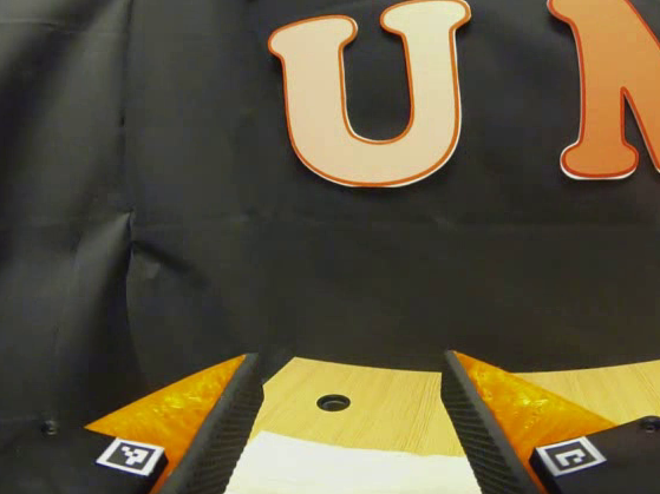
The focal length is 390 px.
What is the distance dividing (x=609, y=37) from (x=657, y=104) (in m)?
0.13

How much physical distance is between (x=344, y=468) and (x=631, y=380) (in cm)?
50.1

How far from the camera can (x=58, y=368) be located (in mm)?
528

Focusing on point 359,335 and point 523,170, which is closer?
point 523,170

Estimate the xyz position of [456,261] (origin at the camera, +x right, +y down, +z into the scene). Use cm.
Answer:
(19.5, 2.8, 56.3)

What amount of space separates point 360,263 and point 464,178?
0.23 meters

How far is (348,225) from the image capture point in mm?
605

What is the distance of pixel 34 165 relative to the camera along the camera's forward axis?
0.49 m

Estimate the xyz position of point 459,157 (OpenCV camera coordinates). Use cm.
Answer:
(18.7, -14.4, 50.5)

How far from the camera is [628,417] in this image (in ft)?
1.25

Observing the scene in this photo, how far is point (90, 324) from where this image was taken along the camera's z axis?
23.23 inches

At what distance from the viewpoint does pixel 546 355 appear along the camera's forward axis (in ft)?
1.85

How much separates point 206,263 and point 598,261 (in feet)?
2.21

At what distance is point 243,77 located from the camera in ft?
1.93

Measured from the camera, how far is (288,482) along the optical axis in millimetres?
411

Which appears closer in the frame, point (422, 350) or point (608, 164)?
point (608, 164)

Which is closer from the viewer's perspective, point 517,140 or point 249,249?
point 517,140

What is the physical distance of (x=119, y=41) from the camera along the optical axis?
22.27 inches

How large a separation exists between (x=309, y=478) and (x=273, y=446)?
0.330 feet

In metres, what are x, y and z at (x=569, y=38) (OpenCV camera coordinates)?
(0.334, -0.319, 0.368)

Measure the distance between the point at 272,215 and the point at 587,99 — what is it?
54.4 centimetres
